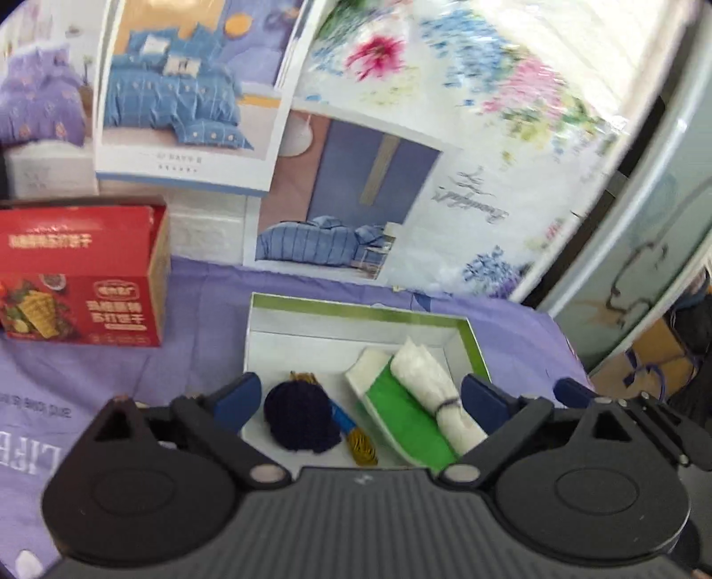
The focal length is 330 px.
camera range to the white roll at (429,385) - 0.361m
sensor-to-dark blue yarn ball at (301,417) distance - 0.286m
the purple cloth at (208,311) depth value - 0.369m
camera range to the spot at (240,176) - 0.304m
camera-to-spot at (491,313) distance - 0.550m
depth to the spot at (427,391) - 0.359m
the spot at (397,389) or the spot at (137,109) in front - the spot at (137,109)
